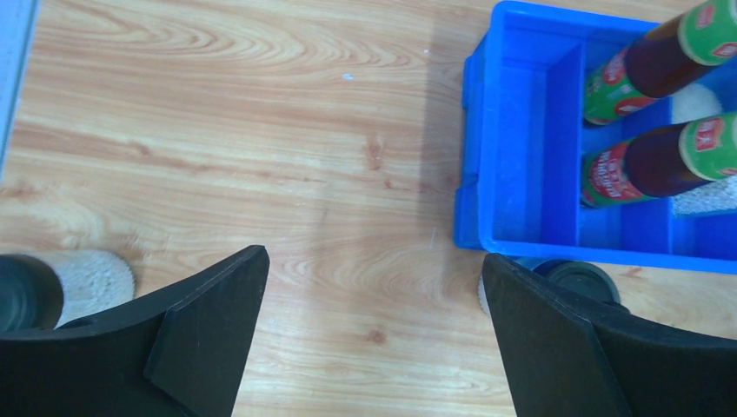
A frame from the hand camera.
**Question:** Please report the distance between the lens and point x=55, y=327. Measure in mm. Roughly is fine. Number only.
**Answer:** 236

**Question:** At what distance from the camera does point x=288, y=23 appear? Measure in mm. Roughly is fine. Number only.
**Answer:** 361

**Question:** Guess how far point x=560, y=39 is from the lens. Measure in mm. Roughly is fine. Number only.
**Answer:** 321

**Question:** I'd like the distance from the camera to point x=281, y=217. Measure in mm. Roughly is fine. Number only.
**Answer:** 344

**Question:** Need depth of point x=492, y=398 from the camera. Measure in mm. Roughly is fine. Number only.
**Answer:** 346

